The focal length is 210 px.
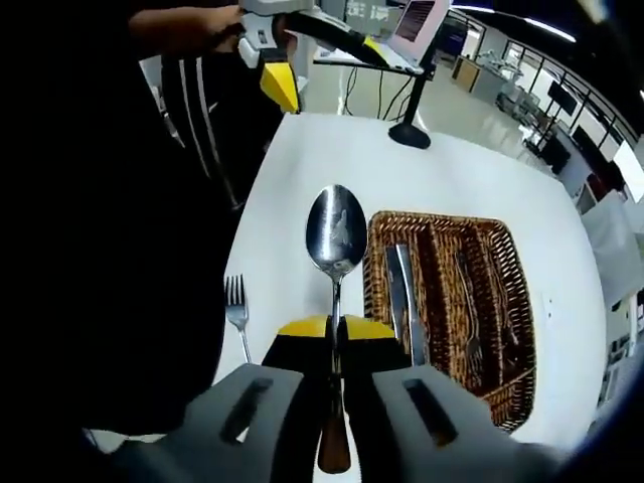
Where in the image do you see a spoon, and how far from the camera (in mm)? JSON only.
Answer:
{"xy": [336, 242], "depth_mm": 140}

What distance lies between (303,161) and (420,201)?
0.725 ft

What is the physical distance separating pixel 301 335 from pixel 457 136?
286.5 centimetres

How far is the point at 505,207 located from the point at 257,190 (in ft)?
1.71

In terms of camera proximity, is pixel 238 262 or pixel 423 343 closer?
pixel 423 343

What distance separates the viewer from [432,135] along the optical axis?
48.4 cm

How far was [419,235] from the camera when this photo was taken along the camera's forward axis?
0.29m

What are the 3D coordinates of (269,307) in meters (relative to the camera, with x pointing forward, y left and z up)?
(0.235, 0.077, -0.100)

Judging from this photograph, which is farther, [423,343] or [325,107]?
[325,107]

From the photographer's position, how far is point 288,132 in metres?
0.43

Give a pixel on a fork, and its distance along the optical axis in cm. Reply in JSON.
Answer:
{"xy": [237, 307], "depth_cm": 22.3}

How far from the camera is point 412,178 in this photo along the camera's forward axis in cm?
37.7

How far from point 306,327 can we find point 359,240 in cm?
7.0

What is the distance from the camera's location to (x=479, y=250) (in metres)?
0.25

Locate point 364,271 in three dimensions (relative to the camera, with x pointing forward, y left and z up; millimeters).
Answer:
(260, -40, -58)

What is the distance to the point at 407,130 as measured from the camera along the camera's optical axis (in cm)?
43.5

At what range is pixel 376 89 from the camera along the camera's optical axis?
8.225ft

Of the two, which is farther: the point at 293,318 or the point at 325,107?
the point at 325,107

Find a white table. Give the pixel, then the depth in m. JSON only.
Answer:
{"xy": [332, 151], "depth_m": 0.400}

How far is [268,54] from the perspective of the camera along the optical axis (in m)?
0.13

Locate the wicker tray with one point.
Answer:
[513,302]
